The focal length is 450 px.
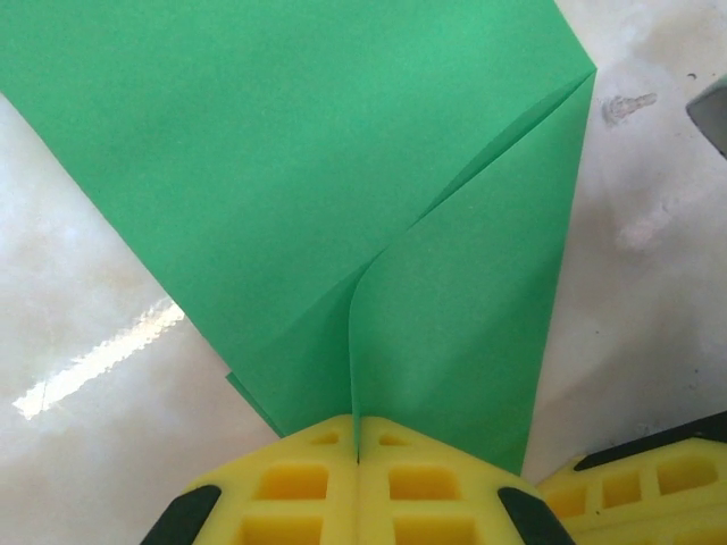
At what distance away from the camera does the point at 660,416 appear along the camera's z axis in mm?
110

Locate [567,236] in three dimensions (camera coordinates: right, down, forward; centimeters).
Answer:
(4.7, -0.9, 10.0)

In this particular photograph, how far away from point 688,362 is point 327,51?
11.2cm

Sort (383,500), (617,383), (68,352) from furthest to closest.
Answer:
(617,383)
(68,352)
(383,500)

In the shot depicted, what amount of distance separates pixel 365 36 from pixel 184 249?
53 millimetres

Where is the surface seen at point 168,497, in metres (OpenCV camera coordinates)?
(-0.037, 0.044, 0.088)

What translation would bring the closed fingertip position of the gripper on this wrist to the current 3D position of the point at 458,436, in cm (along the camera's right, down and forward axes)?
(2.2, 0.1, 0.4)

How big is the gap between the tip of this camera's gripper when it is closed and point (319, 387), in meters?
0.015

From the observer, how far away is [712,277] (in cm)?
10.9

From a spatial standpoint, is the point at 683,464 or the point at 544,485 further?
the point at 544,485

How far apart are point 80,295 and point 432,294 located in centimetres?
6.7

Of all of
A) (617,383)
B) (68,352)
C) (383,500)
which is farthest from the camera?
(617,383)

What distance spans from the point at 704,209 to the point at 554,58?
5.3 cm

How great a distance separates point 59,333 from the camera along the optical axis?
0.081 m

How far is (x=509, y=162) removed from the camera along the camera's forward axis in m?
0.094

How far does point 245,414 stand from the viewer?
8.9 centimetres

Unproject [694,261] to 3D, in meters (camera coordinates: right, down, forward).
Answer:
(0.082, -0.004, 0.107)

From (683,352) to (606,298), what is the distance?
0.089 ft

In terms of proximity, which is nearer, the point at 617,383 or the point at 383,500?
the point at 383,500

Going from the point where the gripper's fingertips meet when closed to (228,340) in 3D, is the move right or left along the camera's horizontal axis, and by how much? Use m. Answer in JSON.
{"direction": "left", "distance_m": 0.025}

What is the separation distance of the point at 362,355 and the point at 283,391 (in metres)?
0.017

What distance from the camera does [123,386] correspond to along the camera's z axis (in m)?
0.084

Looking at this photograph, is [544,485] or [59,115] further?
[544,485]

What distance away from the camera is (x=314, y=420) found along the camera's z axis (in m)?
0.091

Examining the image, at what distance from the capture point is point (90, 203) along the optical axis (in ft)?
0.262

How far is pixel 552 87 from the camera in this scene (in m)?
0.095
